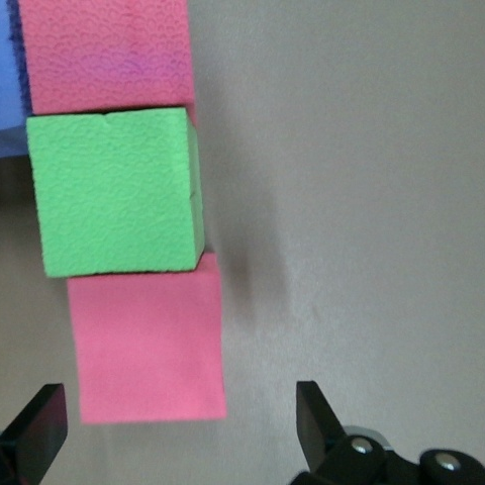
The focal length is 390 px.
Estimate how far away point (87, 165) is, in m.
0.144
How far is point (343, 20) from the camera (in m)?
0.196
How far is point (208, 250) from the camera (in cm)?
20.8
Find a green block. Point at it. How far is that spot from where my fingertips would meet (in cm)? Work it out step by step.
Where the fingertips would meet: pixel (181, 386), depth ≈ 16.4 cm
Green block: pixel (118, 179), depth ≈ 14.4 cm
Forward = object depth - fingertip depth = 14.4 - 16.4 = -2.0 cm
Right of the fingertips ≈ -2.2 cm
Down from the fingertips ≈ -8.4 cm
Total distance = sqrt(forward^2 + right^2 + down^2) = sqrt((-2.0)^2 + (-2.2)^2 + (-8.4)^2) = 8.9 cm
